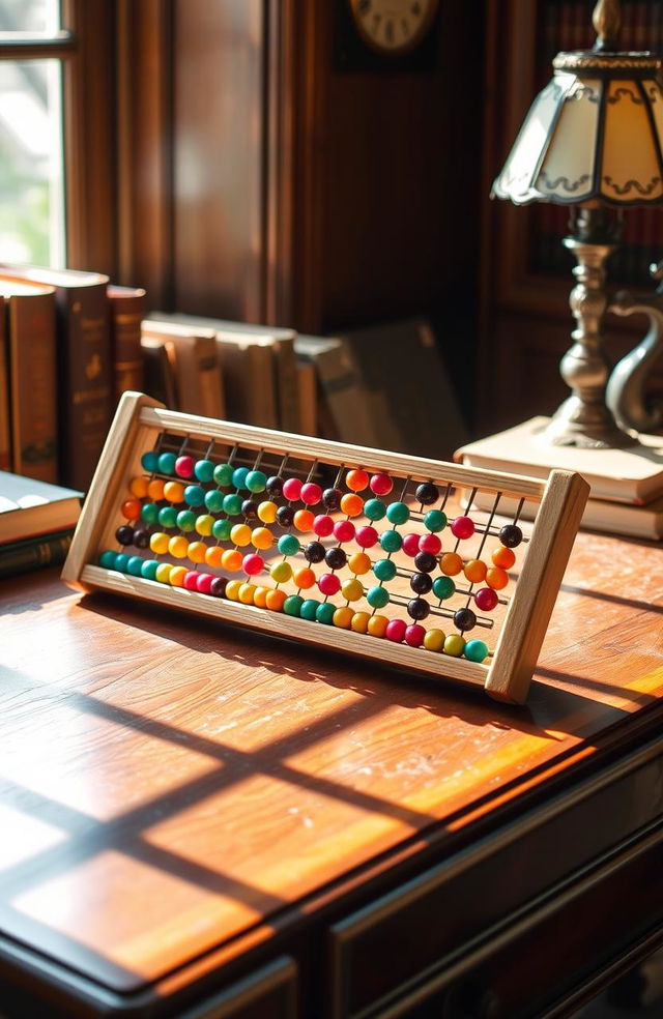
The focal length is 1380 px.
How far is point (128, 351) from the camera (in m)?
1.867
